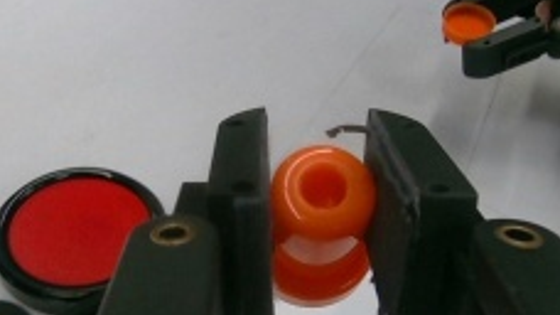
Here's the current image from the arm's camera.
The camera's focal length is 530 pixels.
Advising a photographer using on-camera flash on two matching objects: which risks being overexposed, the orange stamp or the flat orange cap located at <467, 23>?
The orange stamp
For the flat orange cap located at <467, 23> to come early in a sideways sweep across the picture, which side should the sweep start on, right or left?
Right
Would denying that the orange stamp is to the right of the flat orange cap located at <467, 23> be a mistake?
No
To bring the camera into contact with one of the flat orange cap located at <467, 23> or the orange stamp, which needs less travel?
The orange stamp
